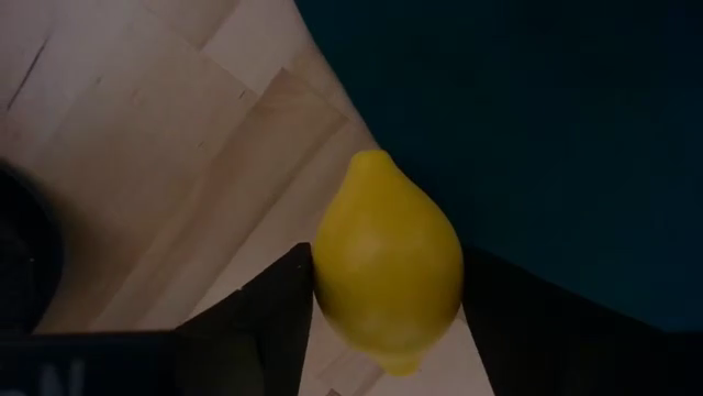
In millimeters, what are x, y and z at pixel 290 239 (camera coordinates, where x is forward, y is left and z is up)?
(122, 22, -13)

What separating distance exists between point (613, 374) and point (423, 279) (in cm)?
4.3

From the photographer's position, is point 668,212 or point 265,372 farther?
point 668,212

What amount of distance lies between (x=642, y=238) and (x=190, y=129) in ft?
0.517

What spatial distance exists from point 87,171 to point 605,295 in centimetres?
18.4

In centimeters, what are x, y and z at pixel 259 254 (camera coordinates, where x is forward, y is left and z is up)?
(12.3, 3.3, -1.8)

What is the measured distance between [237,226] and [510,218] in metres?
0.092

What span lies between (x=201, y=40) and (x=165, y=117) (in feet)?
0.089

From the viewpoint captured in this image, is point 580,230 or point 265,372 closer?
point 265,372

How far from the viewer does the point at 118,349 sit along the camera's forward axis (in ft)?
0.114

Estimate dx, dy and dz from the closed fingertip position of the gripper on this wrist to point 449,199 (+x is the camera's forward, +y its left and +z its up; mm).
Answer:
(8, -21, 20)

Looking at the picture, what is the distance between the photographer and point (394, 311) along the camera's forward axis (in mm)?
89

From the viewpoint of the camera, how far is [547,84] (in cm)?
11.0

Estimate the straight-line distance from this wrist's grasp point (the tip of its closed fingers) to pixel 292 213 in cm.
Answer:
3.6

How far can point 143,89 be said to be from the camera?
0.371ft

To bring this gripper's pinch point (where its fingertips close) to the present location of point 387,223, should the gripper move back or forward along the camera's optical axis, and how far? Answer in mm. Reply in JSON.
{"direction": "back", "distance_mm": 20}

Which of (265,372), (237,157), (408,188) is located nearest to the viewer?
(265,372)

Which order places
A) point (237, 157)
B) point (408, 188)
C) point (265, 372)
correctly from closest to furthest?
1. point (265, 372)
2. point (408, 188)
3. point (237, 157)

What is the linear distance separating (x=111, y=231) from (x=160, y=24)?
70mm

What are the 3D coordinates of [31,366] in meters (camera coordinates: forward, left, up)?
(0.035, 0.032, -0.016)

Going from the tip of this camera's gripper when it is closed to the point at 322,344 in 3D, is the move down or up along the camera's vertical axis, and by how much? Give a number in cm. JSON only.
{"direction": "down", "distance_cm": 3.3}

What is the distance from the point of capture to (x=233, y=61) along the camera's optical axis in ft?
0.369

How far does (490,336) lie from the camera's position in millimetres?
84

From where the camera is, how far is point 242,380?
53mm

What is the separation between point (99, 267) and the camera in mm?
122

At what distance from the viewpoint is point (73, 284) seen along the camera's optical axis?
12.3cm

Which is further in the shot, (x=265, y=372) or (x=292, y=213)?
(x=292, y=213)
